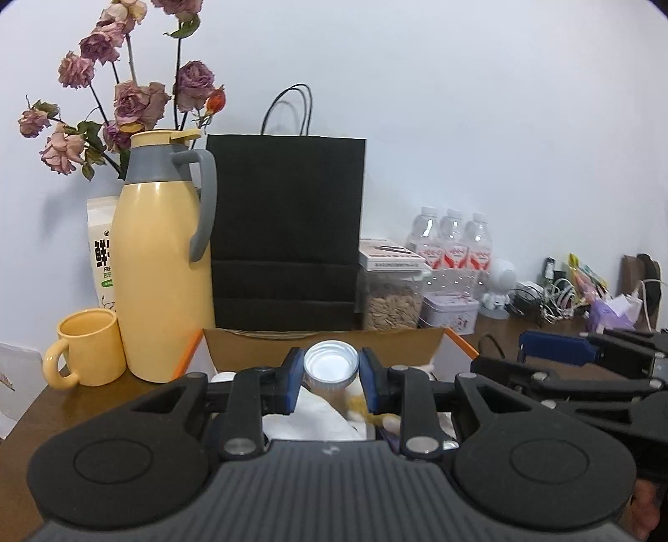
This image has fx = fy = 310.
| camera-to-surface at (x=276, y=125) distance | 52.9 centimetres. |
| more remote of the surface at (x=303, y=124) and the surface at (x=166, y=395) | The surface at (x=303, y=124). |
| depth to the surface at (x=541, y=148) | 62.1 centimetres. |
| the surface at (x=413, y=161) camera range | 59.0 centimetres. |
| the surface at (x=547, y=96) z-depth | 58.4 centimetres. |
